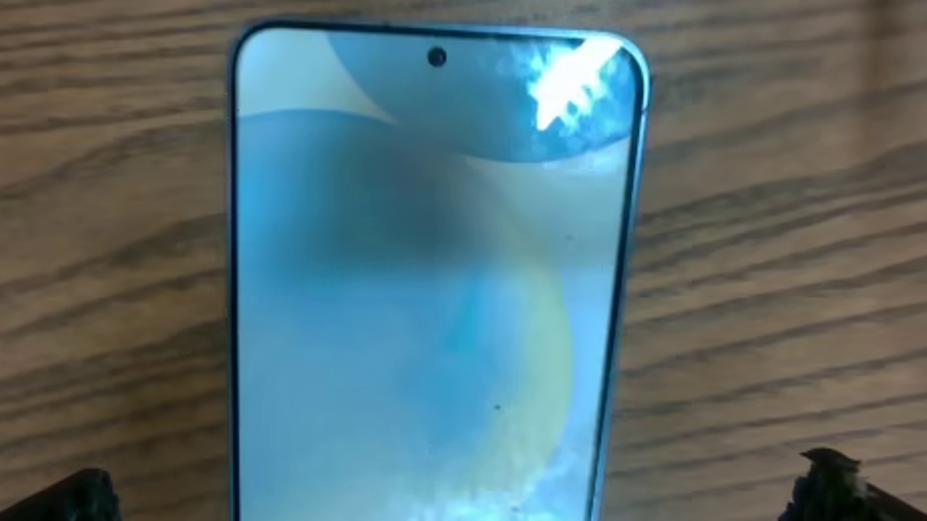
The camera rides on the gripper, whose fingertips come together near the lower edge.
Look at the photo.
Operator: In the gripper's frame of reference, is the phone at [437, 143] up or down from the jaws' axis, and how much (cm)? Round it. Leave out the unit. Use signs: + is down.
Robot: -4
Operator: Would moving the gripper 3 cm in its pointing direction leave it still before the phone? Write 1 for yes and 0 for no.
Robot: 1
